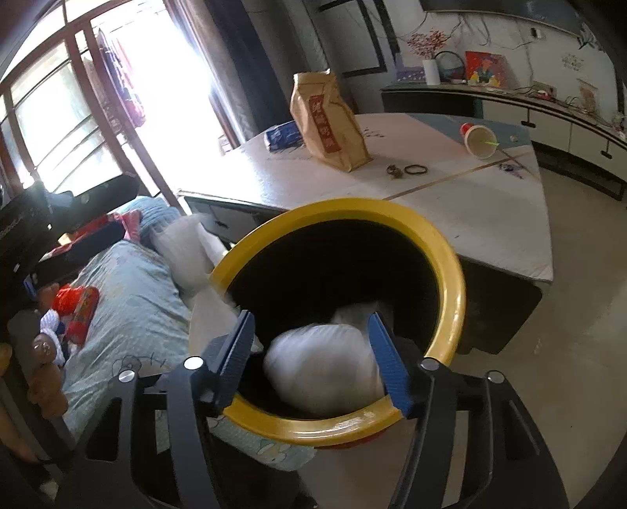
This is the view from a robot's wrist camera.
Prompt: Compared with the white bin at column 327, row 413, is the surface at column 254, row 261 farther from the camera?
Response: not in view

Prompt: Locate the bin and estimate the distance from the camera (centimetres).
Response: column 450, row 290, 16.5 cm

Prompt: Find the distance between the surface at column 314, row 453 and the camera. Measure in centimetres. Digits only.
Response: 27.9

